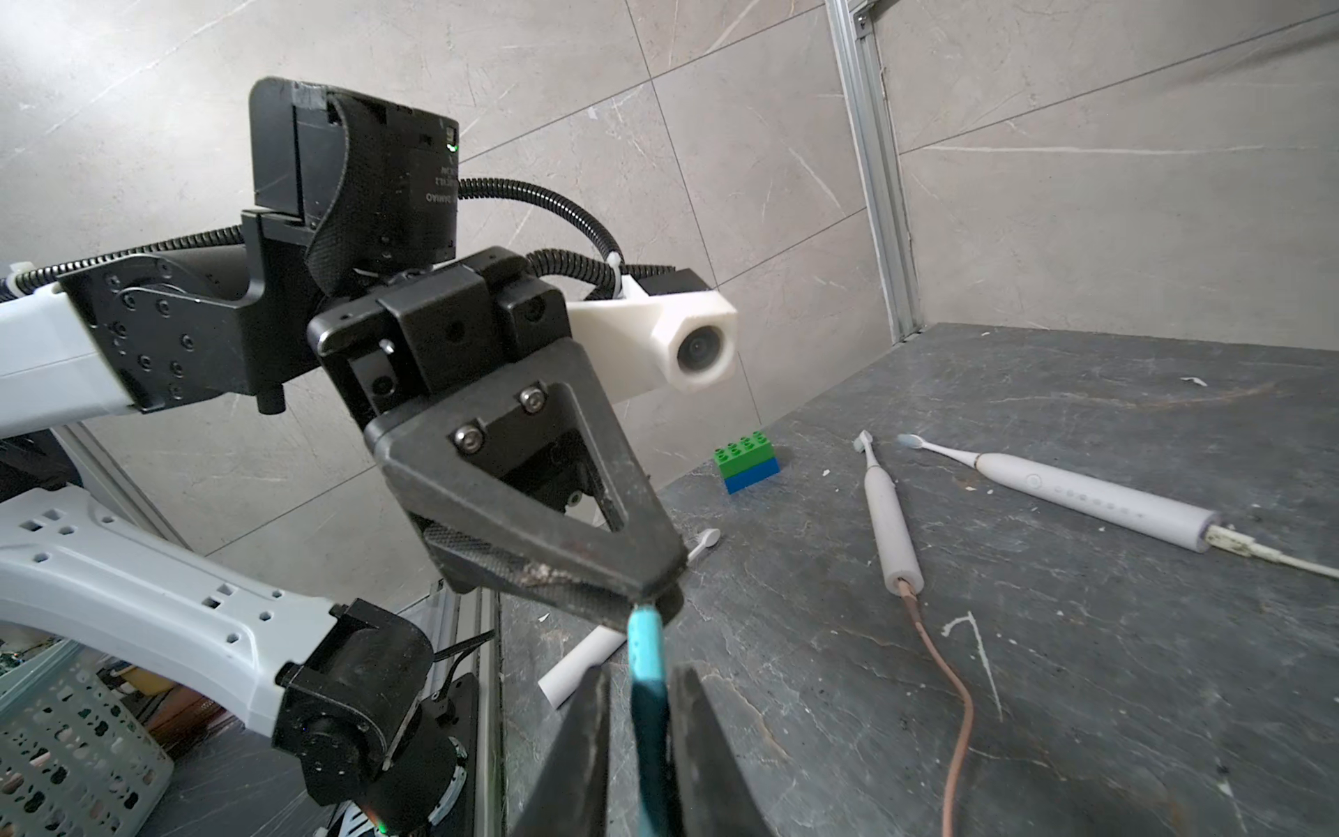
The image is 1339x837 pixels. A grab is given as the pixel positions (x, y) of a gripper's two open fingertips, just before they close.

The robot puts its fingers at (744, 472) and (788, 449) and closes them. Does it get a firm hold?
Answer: No

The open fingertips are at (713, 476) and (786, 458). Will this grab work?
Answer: Yes

